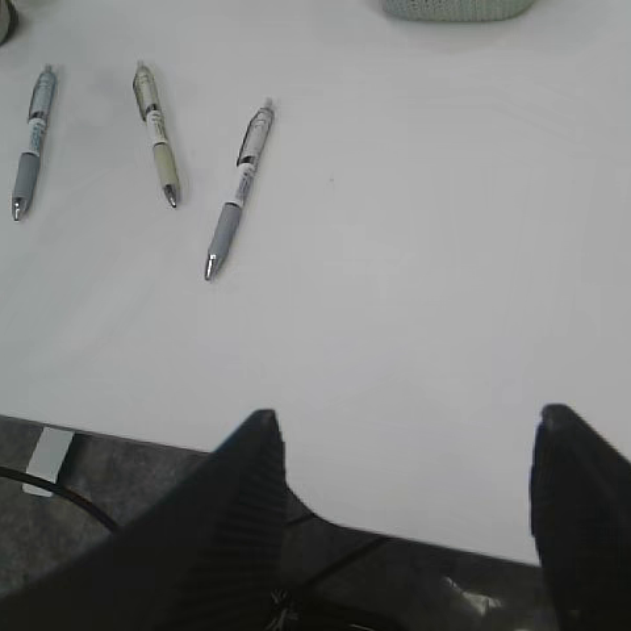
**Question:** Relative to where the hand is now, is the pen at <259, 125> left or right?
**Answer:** For the pen at <259, 125>, it's left.

